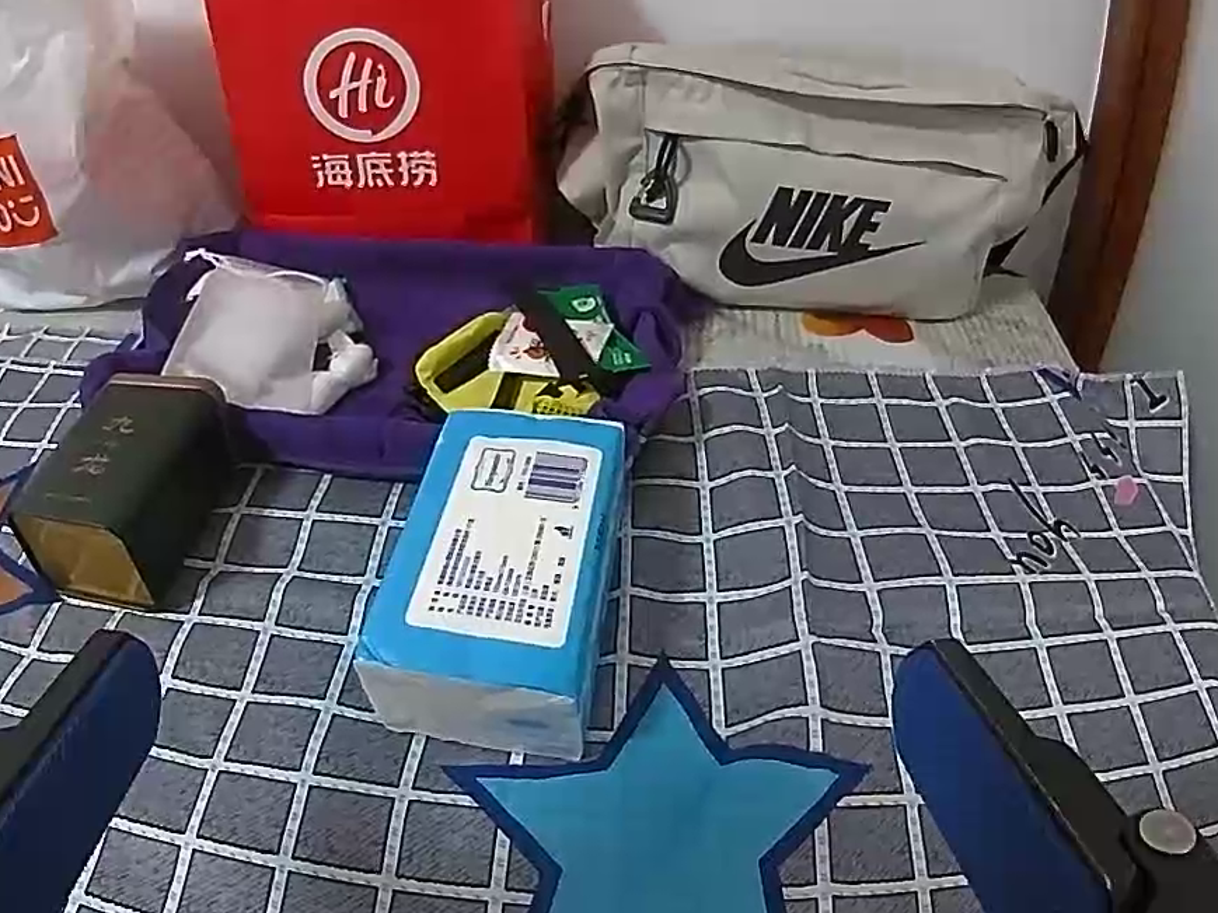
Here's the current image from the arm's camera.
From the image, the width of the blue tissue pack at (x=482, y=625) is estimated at 93 mm.
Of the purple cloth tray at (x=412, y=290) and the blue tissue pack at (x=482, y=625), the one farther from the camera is the purple cloth tray.
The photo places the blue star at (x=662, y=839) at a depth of 302 mm.
